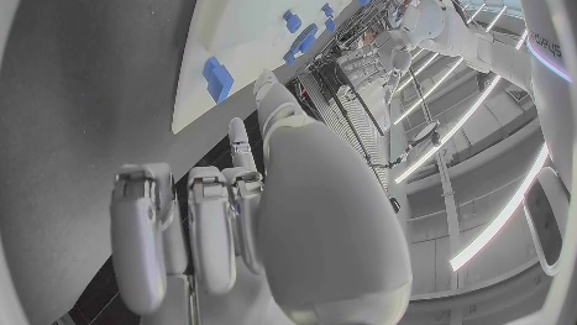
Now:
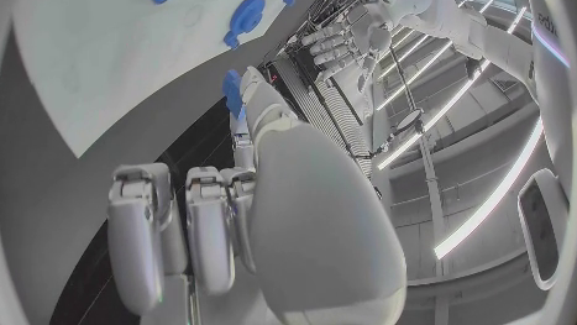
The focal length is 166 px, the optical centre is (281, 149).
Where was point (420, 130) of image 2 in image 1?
[437, 142]
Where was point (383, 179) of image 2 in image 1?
[400, 194]
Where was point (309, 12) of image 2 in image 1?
[336, 33]
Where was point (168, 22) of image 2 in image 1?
[266, 41]
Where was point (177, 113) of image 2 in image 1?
[233, 115]
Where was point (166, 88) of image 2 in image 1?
[239, 91]
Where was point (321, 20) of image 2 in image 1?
[346, 39]
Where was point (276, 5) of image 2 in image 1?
[319, 31]
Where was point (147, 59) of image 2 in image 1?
[244, 66]
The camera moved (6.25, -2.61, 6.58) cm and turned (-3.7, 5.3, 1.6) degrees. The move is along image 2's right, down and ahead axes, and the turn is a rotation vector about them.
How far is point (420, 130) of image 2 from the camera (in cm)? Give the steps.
Match in image 1: (437, 142)
Lens distortion: too large to triangulate
Estimated depth ≈ 106.5 cm
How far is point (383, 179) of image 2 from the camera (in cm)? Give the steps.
Match in image 1: (400, 194)
Lens distortion: too large to triangulate
Estimated depth ≈ 280.9 cm
